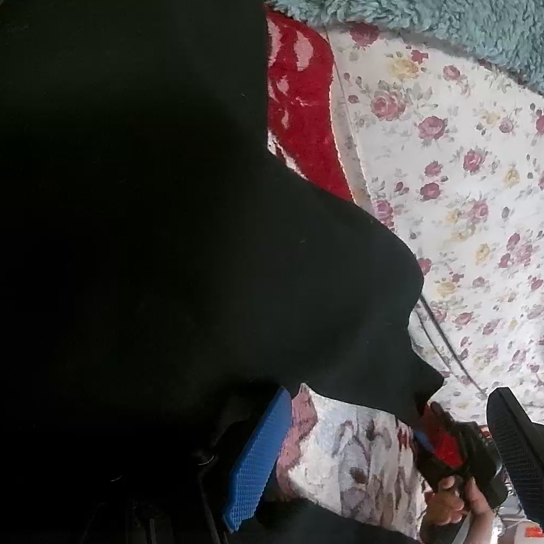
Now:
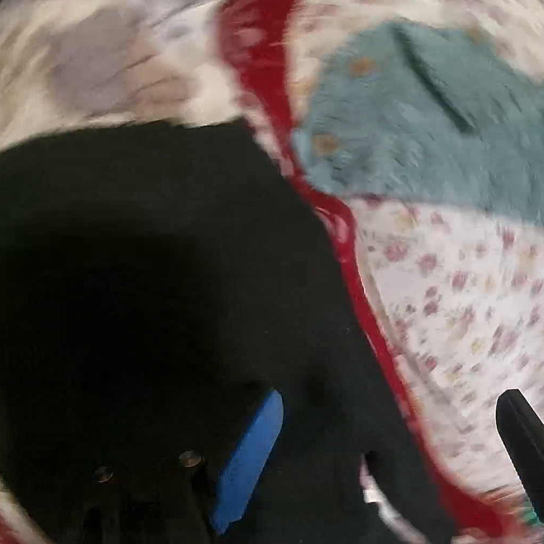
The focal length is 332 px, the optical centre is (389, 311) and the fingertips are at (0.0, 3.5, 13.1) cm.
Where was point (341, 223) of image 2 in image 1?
[307, 52]
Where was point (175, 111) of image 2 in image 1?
out of view
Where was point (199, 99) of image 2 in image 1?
out of view
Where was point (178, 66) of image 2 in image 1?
out of view
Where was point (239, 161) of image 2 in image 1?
out of view
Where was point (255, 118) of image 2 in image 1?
out of view
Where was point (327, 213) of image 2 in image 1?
[284, 33]
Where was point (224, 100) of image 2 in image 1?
out of view
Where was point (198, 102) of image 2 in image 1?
out of view
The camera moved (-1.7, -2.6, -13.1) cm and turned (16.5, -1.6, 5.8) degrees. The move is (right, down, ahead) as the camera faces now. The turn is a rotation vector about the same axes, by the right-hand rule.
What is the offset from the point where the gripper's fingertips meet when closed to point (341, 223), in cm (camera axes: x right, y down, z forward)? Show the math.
Match in image 1: (307, 52)
Lens distortion: too large to triangulate
Depth by eye ~ 33.6 cm
Right of the camera ~ -5.0 cm
Down from the camera ~ -9.2 cm
From the fingertips = (right, down, depth) - fingertips = (-5.0, -9.2, 33.6) - (0.0, 3.5, 13.1) = (-5.0, -12.7, 20.5) cm
Would the fingertips close on that exact spot? no
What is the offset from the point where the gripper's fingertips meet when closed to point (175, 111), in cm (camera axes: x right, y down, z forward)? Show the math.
Match in image 1: out of view, so can't triangulate
Depth by eye ~ 14.1 cm
Right of the camera ~ -12.9 cm
Down from the camera ~ -12.0 cm
From the fingertips = (right, down, depth) - fingertips = (-12.9, -12.0, 14.1) - (0.0, 3.5, 13.1) = (-12.9, -15.5, 1.0) cm
Would the fingertips close on that exact spot? no
